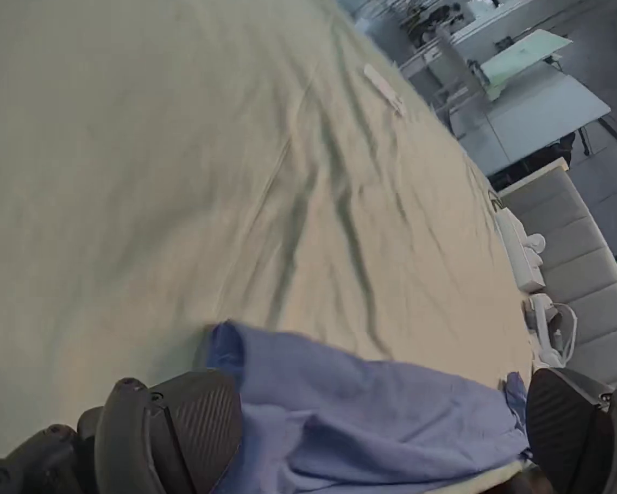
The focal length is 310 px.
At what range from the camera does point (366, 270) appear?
1.006ft

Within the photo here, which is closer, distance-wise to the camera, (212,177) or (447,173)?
(212,177)

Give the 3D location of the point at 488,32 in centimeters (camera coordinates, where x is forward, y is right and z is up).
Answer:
(414.9, 312.5, 410.3)

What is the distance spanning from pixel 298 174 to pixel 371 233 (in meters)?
0.108

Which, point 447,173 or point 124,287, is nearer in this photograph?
point 124,287

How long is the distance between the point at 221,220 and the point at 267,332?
3.37 inches

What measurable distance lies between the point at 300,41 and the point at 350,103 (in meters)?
0.138

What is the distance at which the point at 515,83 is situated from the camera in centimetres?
312.3

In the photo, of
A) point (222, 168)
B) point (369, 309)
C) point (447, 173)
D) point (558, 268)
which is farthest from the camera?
point (558, 268)

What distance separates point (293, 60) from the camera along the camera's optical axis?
1.286ft

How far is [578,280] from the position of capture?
31.23 inches

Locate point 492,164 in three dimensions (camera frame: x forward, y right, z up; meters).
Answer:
(2.696, 1.860, 0.859)

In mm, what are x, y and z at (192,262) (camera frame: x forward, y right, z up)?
(190, -74, -10)

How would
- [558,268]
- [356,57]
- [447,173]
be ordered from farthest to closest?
[558,268], [447,173], [356,57]

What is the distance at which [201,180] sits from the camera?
0.218 metres

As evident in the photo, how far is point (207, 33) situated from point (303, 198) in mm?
224

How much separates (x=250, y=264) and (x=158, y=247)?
0.066 meters

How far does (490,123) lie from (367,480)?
3.980 metres

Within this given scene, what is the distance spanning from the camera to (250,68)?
1.039 ft

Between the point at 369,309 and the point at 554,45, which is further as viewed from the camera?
the point at 554,45

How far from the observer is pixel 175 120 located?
0.726 feet

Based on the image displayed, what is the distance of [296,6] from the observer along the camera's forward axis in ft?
1.677

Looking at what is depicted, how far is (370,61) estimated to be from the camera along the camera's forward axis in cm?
68.4
